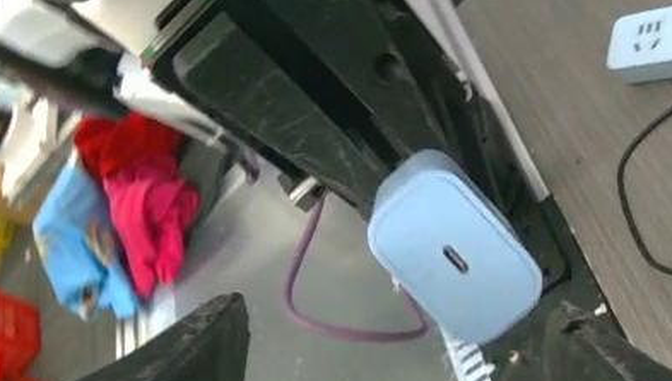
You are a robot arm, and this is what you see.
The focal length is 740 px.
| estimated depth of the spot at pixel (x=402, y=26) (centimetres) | 22.9 |
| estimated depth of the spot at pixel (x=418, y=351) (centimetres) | 58.2 |
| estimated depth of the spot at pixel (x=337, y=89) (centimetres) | 21.4 |
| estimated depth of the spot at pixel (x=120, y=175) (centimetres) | 92.7 |
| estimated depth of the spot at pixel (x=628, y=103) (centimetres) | 52.4 |
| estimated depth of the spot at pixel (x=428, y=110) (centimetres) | 21.4 |
